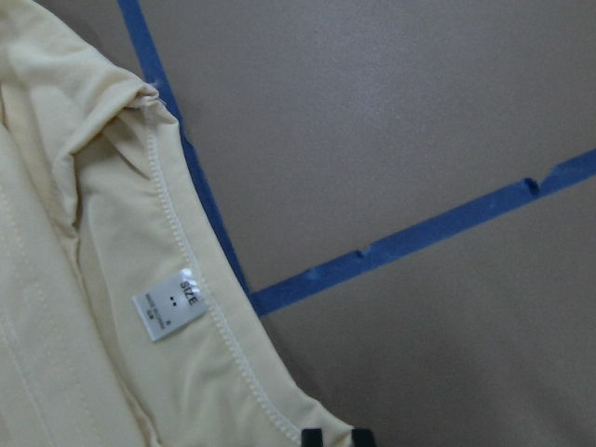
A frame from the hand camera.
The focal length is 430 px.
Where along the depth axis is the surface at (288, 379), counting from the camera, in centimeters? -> 16.1 centimeters
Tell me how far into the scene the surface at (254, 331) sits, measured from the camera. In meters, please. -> 0.168 meters
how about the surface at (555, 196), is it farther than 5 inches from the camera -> yes
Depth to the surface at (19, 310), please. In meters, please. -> 0.183 meters
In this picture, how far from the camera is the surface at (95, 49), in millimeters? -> 212 millimeters
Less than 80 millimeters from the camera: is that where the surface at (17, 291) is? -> no
